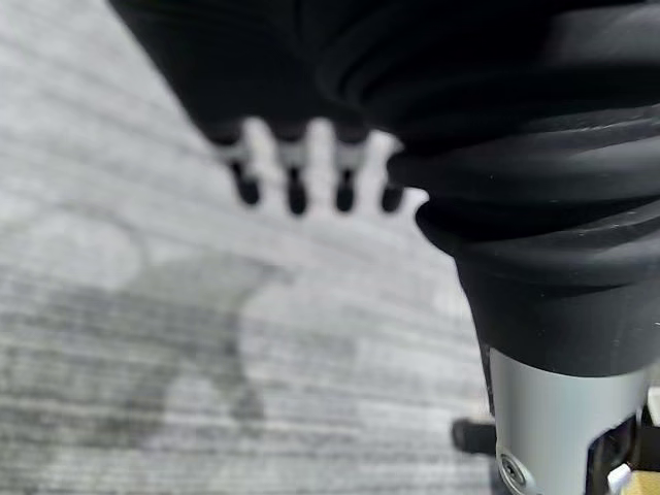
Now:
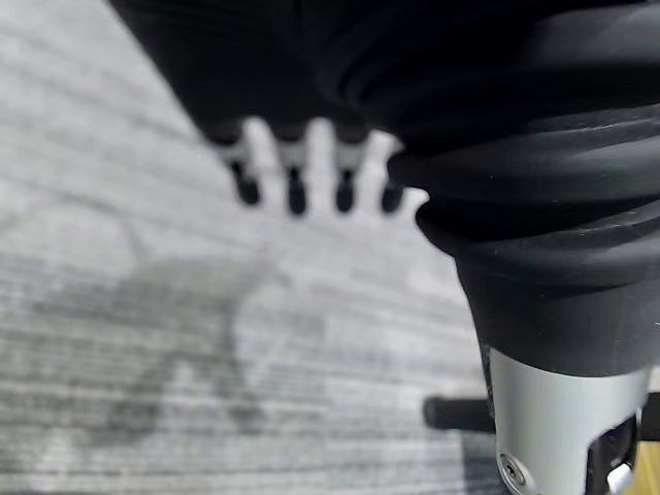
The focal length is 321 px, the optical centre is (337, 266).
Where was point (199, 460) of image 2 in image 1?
[243, 481]
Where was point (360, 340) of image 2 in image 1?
[389, 362]
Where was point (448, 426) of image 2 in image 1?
[475, 449]
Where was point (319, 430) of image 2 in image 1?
[352, 453]
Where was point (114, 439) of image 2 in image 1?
[166, 461]
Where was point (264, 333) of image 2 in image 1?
[299, 356]
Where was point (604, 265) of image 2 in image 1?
on the gripper
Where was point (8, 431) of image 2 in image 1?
[71, 454]
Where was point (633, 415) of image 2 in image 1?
on the gripper
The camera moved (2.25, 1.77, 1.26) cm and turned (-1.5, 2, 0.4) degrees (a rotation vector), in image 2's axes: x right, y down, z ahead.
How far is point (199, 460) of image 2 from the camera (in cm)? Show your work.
Match in image 1: (243, 481)
Lens distortion: small
Without the rotation = (243, 481) rotated by (1.5, -2, -0.4) degrees = (234, 472)
Disparity in x = 234 - 199 = 35 px
Pixels from centre = 234 - 337 = -103 px
Depth = (focal length * move right - pixels from centre * move ahead) / disparity = (321 * 2.25 - (-103) * 1.26) / 35 = (722.25 - (-129.78)) / 35 = 852.03 / 35 = 24.3 cm
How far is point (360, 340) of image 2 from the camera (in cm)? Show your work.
Match in image 1: (389, 362)
Lens distortion: small
Without the rotation = (389, 362) rotated by (1.5, -2, -0.4) degrees = (378, 352)
Disparity in x = 378 - 360 = 18 px
Pixels from centre = 378 - 337 = 41 px
Depth = (focal length * move right - pixels from centre * move ahead) / disparity = (321 * 2.25 - 41 * 1.26) / 18 = (722.25 - 51.66) / 18 = 670.59 / 18 = 37.3 cm
